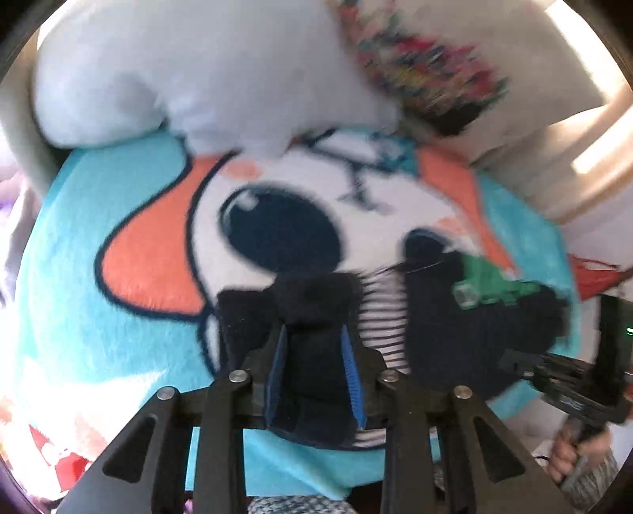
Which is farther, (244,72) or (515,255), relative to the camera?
(515,255)

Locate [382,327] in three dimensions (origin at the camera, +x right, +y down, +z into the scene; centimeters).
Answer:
(4.9, 4.5, 16.8)

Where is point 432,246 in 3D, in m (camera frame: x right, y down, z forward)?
(0.126, -0.020, 0.240)

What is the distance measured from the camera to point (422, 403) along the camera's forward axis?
2.39 inches

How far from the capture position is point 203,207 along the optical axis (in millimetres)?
183

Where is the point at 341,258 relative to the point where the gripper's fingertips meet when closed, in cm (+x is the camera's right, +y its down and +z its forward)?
(2.2, -4.0, 7.3)

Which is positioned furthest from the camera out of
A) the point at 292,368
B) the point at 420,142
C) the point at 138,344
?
the point at 420,142

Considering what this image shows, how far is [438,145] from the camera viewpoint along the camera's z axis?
0.298 m

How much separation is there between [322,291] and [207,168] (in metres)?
0.162

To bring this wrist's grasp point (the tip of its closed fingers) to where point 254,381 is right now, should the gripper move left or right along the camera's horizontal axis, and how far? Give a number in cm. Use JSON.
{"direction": "left", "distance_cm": 2.0}

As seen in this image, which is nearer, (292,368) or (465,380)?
(292,368)

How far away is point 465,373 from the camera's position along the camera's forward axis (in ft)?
0.576

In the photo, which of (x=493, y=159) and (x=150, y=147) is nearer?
(x=150, y=147)

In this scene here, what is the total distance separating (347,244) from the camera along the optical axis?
209 mm

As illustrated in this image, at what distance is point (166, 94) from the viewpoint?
0.135 meters

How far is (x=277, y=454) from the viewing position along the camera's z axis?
134 mm

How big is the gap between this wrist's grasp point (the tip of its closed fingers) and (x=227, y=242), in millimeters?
99

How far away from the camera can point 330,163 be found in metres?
0.238

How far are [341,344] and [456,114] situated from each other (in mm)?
275

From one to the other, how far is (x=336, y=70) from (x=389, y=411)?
0.255 m

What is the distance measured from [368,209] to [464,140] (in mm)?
196

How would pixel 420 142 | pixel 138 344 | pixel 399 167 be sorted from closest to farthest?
pixel 138 344 → pixel 399 167 → pixel 420 142

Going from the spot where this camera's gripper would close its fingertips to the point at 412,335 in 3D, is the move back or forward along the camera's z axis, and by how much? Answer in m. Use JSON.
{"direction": "forward", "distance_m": 0.042}

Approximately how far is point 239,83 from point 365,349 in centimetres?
20.6

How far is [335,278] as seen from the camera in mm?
131

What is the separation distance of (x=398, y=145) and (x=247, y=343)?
0.979 feet

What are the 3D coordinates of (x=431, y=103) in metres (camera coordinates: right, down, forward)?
(0.129, -0.178, 0.202)
